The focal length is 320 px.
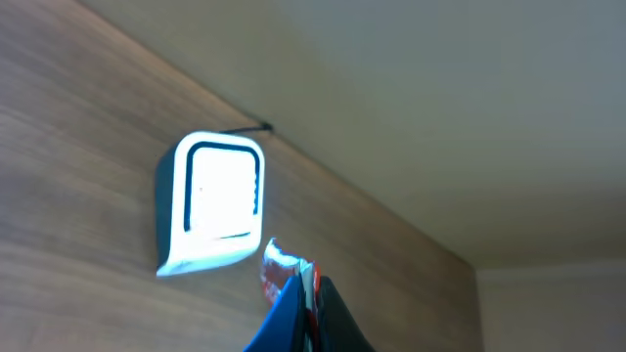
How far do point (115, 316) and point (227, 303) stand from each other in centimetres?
10.4

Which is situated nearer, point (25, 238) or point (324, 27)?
point (25, 238)

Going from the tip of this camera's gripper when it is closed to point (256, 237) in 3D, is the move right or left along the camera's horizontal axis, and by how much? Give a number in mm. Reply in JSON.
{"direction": "left", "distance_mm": 51}

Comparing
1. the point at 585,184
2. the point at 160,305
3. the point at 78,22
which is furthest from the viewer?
the point at 585,184

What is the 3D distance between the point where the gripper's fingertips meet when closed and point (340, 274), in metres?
0.386

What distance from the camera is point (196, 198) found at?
26.4 cm

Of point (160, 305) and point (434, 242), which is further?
point (434, 242)

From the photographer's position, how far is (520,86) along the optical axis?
324 millimetres

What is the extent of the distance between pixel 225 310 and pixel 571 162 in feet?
1.518

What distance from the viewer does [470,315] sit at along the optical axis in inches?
27.81

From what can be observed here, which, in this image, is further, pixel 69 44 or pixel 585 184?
pixel 585 184

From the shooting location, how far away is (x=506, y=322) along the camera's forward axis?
0.700 metres

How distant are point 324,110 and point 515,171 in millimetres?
284

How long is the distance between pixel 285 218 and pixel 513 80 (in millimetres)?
302

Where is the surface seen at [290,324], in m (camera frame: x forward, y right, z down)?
(0.065, -0.004, 0.030)

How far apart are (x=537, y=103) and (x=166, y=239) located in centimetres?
39.5

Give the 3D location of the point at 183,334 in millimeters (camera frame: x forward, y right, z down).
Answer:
(295, -119, 150)

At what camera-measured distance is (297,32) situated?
1.028 ft

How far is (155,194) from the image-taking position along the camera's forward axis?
31.5cm

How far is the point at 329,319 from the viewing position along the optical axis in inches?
2.60

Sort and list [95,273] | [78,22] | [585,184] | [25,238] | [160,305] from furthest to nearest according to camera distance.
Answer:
[585,184] > [78,22] > [160,305] > [95,273] > [25,238]

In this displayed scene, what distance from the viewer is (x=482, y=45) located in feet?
0.965

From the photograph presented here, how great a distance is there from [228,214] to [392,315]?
1.201 feet

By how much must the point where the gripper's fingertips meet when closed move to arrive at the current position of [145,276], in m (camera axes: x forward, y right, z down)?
(0.193, -0.150, 0.057)

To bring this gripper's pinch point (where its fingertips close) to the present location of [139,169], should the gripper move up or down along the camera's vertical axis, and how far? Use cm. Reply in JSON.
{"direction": "up", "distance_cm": 4.0}

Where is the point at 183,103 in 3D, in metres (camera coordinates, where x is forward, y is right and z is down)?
(0.367, -0.147, -0.084)

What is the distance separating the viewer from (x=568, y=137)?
14.70 inches
